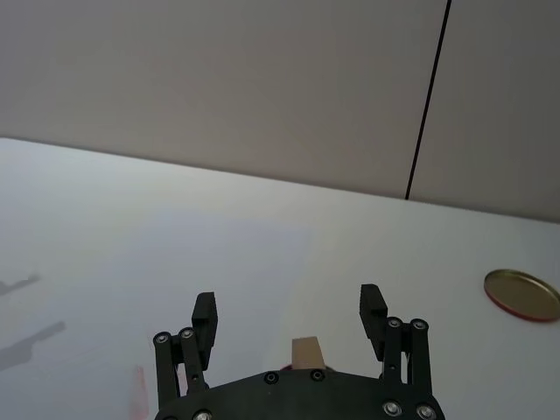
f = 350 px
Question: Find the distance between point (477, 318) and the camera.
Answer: roughly 312 mm

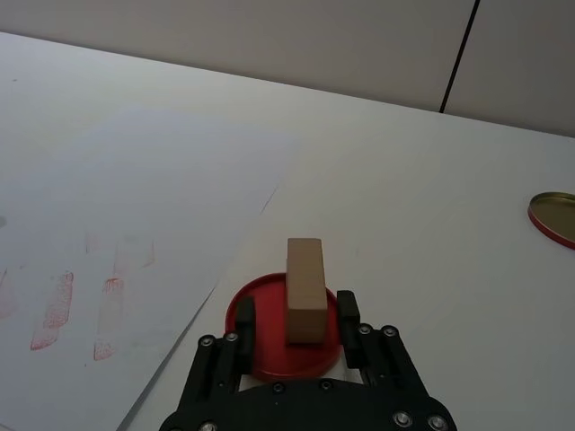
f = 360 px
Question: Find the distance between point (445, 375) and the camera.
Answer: roughly 184 mm

